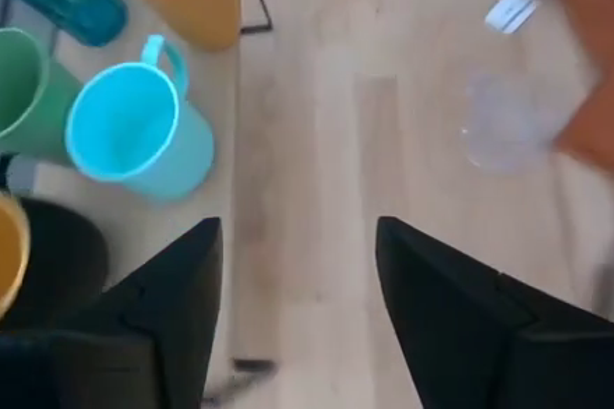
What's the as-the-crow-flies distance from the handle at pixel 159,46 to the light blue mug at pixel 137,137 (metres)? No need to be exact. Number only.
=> 0.07
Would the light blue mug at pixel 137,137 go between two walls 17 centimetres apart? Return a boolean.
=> true
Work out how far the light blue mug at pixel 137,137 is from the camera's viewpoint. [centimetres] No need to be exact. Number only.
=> 35
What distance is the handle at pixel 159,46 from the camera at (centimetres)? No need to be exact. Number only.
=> 33
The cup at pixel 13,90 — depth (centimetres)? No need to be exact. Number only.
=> 33
